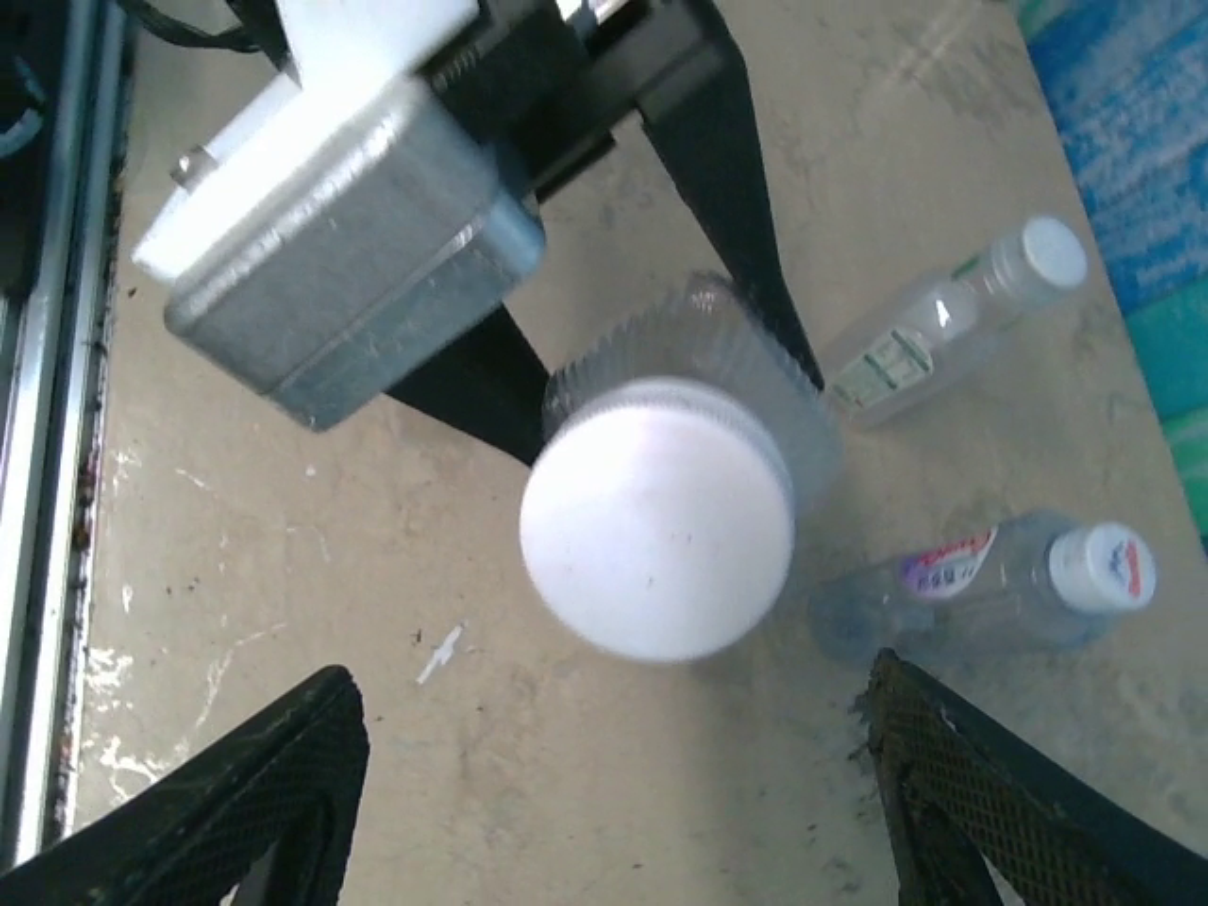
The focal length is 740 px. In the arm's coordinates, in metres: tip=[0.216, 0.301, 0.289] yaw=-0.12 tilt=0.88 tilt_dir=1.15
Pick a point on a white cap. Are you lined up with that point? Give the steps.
White cap: at (655, 510)
Going straight down, the gripper lands at: (418, 708)
Gap right in the image ≈ 0.004 m
Gap up in the image ≈ 0.025 m
Image right, in the arm's axes = (cos(yaw), sin(yaw)) = (cos(-0.12), sin(-0.12)) = (0.993, -0.120)
Image up, in the arm's axes = (-sin(yaw), cos(yaw)) = (0.120, 0.993)
Move = gap right * image right + gap up * image up = 0.004 * (0.993, -0.120) + 0.025 * (0.120, 0.993) = (0.007, 0.024) m
Goal = tip + move = (0.216, 0.301) + (0.007, 0.024) = (0.223, 0.325) m
Length of the move = sqrt(0.007^2 + 0.024^2) = 0.025 m
Lined up (within 0.02 m)? 0.025 >= 0.02, so no
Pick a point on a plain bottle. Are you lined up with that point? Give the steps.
Plain bottle: at (937, 329)
Going straight down, the gripper lands at: (418, 708)
Gap right in the image ≈ 0.241 m
Gap up in the image ≈ 0.188 m
Image right, in the arm's axes = (cos(yaw), sin(yaw)) = (cos(-0.12), sin(-0.12)) = (0.993, -0.120)
Image up, in the arm's axes = (-sin(yaw), cos(yaw)) = (0.120, 0.993)
Move = gap right * image right + gap up * image up = 0.241 * (0.993, -0.120) + 0.188 * (0.120, 0.993) = (0.262, 0.158) m
Goal = tip + move = (0.216, 0.301) + (0.262, 0.158) = (0.478, 0.459) m
Length of the move = sqrt(0.262^2 + 0.158^2) = 0.306 m
Lined up (within 0.02 m)? 0.306 >= 0.02, so no
